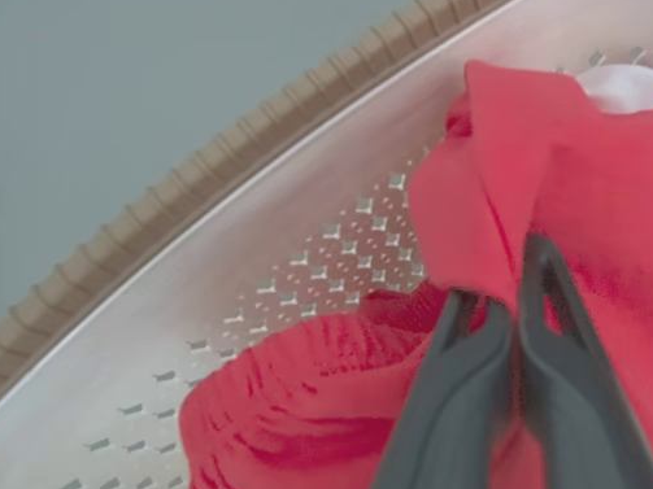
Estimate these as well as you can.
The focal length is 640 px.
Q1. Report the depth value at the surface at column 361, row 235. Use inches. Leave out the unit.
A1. 8.9

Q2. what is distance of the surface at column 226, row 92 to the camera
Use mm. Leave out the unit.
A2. 381

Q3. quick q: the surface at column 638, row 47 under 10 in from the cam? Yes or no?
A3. yes

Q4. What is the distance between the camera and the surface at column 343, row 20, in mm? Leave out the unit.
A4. 371

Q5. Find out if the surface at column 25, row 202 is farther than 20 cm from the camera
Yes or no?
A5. yes

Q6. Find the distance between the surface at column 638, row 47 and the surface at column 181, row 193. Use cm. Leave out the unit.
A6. 14.3

